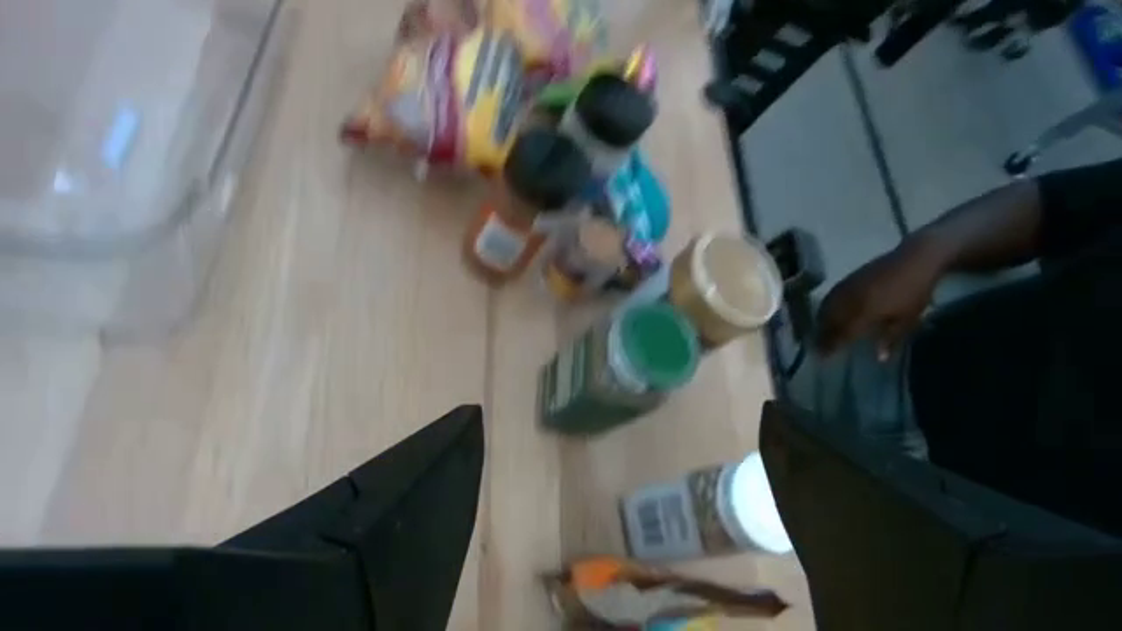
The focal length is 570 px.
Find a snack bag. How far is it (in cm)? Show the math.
Location: (442, 107)
Edge pixels: (386, 75), (517, 112)
Size in pixels = sqrt((517 - 386)^2 + (112 - 75)^2) = 136 px
Actual size ≈ 8.1 cm
Depth = focal length * actual size / size in pixels = 570 * 8.1 / 136 = 33.9 cm
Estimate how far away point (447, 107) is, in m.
0.339
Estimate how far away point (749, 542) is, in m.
0.237
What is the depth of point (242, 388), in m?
0.278
